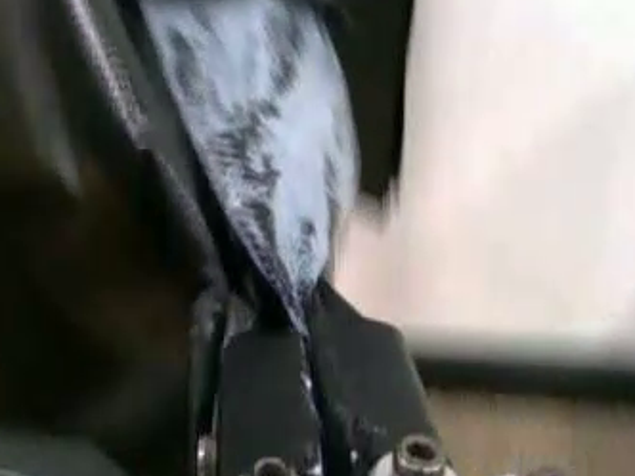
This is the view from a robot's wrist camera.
### Please report the distance between the lens and the spot at pixel (387,44).
[A] 9 cm [B] 5 cm [C] 35 cm [D] 18 cm
C

### Tell me how far into the scene the spot at pixel (452,247) sits, measured from the camera.
[A] 23 cm [B] 73 cm [C] 49 cm [D] 33 cm
C

### What is the distance between the camera and the spot at pixel (634,184)?
[A] 89 cm [B] 46 cm
B

### Distance of the spot at pixel (528,413) from the lens?
[A] 125 cm [B] 57 cm [C] 84 cm
B

### Distance from camera to the spot at pixel (630,299): does it exceed 30 cm?
[A] No [B] Yes
B

### Assess if the spot at pixel (634,75) is at a larger distance from the camera than the spot at pixel (494,440).
[A] Yes [B] No
B

### What's the as-the-crow-flies distance from the spot at pixel (494,440) to the spot at pixel (452,247)?
[A] 26 cm [B] 15 cm
B

